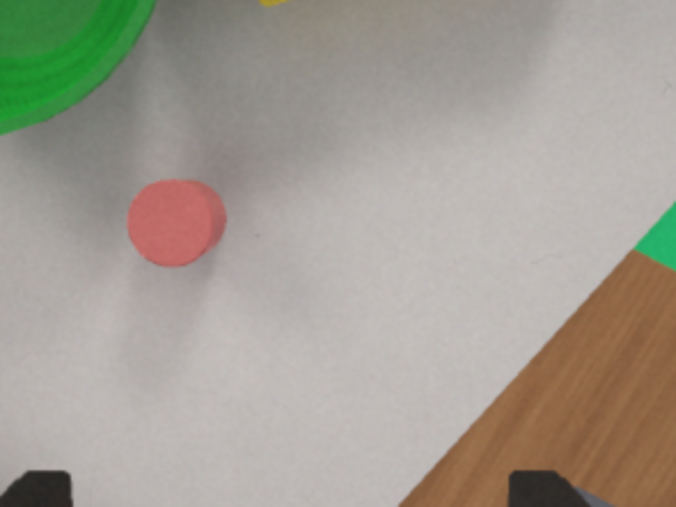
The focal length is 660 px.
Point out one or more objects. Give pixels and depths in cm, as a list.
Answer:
- cylinder [175,221]: 16.4 cm

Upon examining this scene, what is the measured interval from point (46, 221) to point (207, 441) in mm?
82

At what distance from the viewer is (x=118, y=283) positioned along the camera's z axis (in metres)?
0.191

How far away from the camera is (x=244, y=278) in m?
0.193

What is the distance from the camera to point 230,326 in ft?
0.637

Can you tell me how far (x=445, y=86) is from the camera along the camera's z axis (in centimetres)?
19.0

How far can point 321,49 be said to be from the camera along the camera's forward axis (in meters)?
0.187

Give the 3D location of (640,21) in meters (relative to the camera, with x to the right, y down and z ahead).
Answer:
(0.082, -0.063, 0.191)

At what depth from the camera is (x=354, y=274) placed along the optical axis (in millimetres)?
194

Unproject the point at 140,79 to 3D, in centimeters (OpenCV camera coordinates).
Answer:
(-5.7, -4.9, 18.5)

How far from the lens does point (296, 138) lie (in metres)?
0.189

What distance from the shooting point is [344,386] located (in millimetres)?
198
